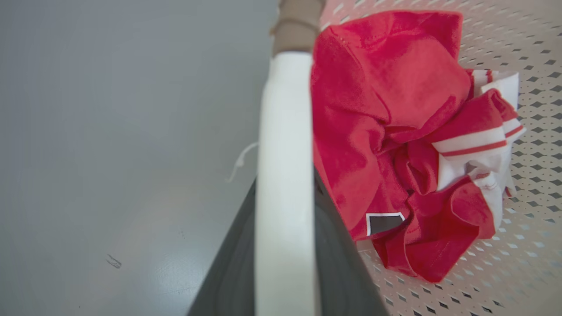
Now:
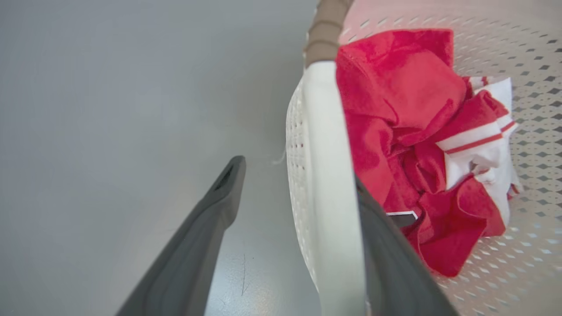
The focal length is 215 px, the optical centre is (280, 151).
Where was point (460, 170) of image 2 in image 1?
[455, 172]
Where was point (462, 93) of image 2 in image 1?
[466, 89]
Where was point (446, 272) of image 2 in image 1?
[431, 276]
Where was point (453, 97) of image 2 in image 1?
[455, 94]
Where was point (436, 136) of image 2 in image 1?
[433, 135]
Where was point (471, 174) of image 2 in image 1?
[468, 177]
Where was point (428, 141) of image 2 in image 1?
[423, 140]
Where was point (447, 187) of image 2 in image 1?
[438, 187]
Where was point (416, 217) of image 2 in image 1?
[403, 219]
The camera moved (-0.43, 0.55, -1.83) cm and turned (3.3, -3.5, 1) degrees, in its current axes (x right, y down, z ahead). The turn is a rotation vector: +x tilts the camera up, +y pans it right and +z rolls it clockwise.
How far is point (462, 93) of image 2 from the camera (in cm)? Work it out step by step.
In image 1: (466, 89)
Lens distortion: too large to triangulate
Depth by eye ≈ 12.8 cm
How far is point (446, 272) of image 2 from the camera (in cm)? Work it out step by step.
In image 1: (431, 276)
Lens distortion: too large to triangulate
Depth by eye ≈ 16.2 cm
